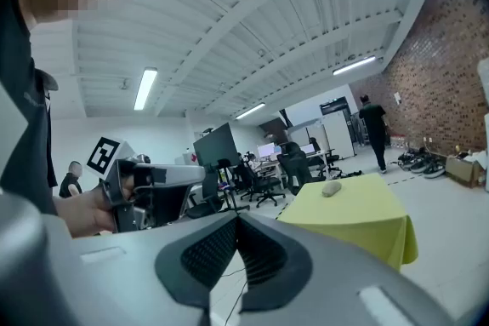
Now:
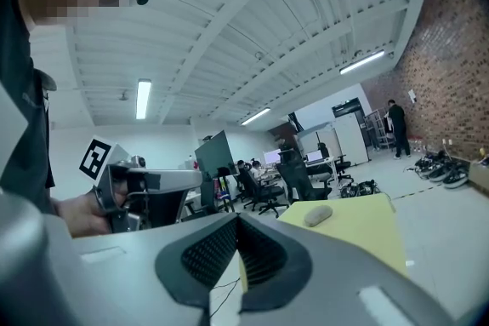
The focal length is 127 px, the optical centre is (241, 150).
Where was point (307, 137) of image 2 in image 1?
[297, 132]
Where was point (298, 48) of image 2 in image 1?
[297, 49]
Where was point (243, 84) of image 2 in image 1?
[242, 79]
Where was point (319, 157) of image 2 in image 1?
[311, 150]
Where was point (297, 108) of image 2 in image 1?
[289, 105]
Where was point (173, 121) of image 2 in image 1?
[168, 113]
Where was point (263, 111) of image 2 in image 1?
[258, 106]
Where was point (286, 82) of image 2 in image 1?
[281, 80]
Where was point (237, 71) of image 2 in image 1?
[239, 66]
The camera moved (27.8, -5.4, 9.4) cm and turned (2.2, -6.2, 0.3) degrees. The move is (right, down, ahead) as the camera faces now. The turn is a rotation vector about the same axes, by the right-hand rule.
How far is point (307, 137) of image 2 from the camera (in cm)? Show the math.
In image 1: (297, 132)
Lens distortion: small
Corrected for the turn = (297, 132) rotated by (-2.2, 6.2, -0.3) degrees = (314, 136)
Parallax in x = 314 − 307 = 7 px, too small to triangulate
Depth by eye ≈ 483.2 cm
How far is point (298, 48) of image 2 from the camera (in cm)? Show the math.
In image 1: (297, 49)
Lens distortion: too large to triangulate
Depth by eye ≈ 190.1 cm
